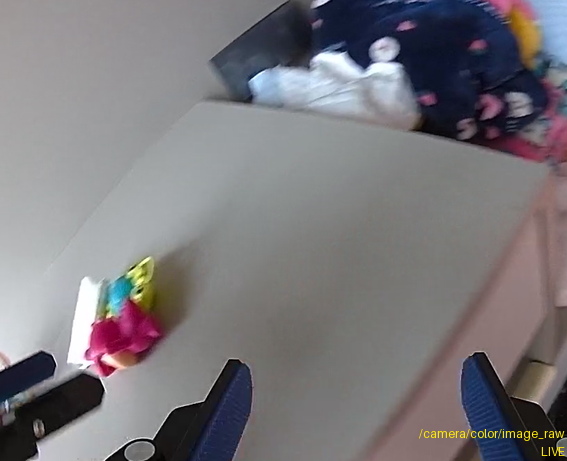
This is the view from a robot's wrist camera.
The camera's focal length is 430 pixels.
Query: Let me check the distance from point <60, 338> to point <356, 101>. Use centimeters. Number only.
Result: 41.0
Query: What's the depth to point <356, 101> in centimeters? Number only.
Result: 44.8
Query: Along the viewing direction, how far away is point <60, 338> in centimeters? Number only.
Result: 40.6
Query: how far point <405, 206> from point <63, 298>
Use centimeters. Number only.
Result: 40.2
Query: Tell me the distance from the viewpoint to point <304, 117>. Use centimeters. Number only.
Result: 40.7
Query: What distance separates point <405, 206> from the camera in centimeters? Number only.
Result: 26.8
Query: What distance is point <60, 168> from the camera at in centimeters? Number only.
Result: 50.9
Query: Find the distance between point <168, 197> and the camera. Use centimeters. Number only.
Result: 45.1
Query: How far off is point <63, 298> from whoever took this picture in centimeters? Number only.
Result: 45.7
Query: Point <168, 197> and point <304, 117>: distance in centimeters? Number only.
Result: 16.6
